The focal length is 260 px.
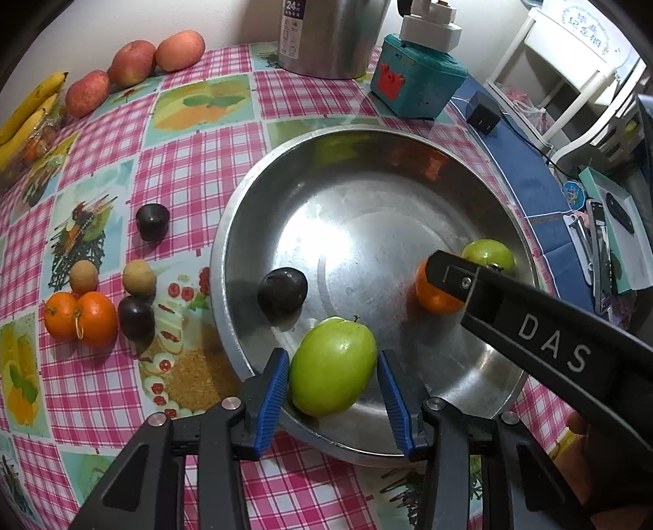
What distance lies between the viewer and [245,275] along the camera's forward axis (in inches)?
5.49

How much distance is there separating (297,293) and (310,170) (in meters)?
0.092

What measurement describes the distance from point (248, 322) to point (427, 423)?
0.099 metres

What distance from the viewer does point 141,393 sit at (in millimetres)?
118

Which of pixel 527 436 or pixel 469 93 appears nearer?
pixel 527 436

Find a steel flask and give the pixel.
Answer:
(330, 30)

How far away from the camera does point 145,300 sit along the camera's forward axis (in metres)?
0.134

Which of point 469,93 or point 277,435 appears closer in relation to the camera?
point 277,435

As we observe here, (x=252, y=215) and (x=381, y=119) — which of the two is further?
(x=381, y=119)

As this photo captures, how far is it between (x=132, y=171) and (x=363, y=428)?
0.272m

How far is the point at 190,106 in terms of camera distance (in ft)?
0.690

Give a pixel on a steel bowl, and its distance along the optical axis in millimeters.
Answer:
[226,243], 129 millimeters

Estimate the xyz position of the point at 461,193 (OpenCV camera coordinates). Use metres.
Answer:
(0.117, -0.064, 0.196)

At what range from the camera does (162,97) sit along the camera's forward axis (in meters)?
0.215

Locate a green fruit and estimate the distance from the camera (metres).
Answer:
[489,253], 0.158 metres

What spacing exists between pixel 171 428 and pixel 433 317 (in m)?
0.167

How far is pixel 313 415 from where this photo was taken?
0.105m

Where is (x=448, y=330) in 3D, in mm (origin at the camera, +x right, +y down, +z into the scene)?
(88, 46, 165)

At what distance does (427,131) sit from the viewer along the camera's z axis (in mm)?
249

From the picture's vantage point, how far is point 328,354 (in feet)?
0.343

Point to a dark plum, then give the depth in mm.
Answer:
[281,294], 139 mm
